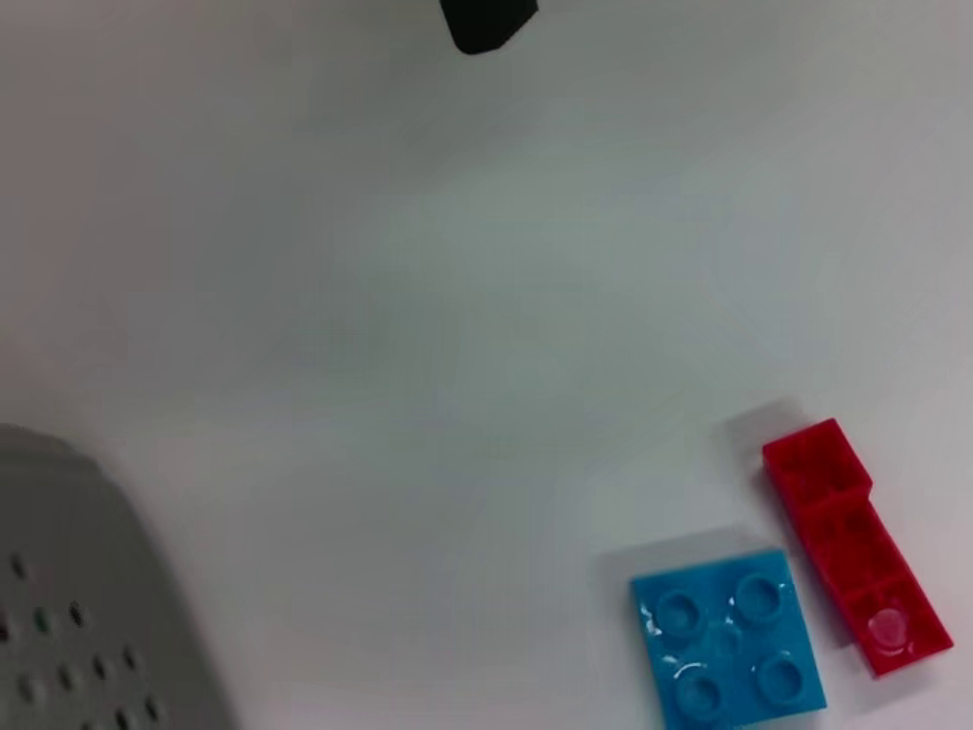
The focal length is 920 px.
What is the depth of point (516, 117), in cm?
21.9
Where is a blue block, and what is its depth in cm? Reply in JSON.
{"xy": [724, 630], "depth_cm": 18.6}
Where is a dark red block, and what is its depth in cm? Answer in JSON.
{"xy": [823, 482], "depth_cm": 18.6}
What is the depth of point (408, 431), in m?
0.212
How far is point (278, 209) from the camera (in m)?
0.225
